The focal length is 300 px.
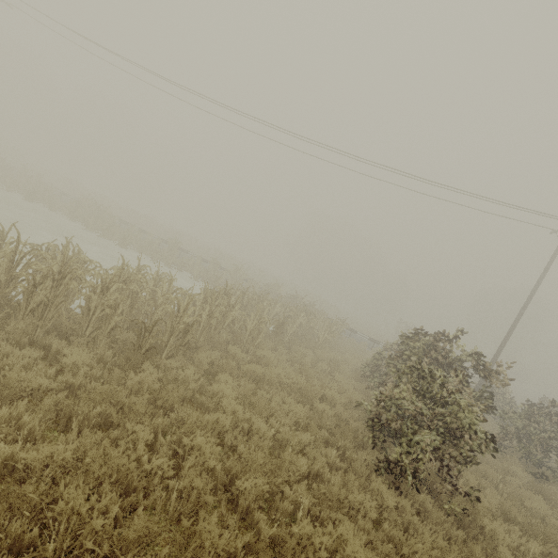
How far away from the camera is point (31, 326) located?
556cm

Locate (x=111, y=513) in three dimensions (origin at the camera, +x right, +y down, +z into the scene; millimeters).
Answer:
(-1799, 2530, 3261)

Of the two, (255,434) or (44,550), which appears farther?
(255,434)

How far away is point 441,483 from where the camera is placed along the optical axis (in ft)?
20.9

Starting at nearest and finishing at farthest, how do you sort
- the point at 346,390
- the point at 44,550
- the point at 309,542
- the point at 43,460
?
the point at 44,550 → the point at 43,460 → the point at 309,542 → the point at 346,390

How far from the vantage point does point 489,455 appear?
9897 millimetres

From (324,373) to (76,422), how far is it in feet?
31.6

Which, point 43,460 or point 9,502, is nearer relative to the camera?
point 9,502

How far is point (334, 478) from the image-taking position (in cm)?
539

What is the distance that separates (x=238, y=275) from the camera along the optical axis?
23.7 metres

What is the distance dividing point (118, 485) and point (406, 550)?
4067mm

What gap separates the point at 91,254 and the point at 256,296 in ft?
34.9

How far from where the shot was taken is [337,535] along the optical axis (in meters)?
4.08

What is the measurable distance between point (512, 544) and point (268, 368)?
6.25 meters

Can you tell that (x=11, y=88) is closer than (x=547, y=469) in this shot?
No

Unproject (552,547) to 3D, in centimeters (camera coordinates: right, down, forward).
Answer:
(562, 550, 593)

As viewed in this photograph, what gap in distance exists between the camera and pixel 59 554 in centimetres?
293

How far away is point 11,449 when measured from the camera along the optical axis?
3453 mm

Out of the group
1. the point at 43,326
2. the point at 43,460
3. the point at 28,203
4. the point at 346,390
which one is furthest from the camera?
the point at 28,203

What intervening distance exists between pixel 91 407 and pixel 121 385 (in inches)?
58.7
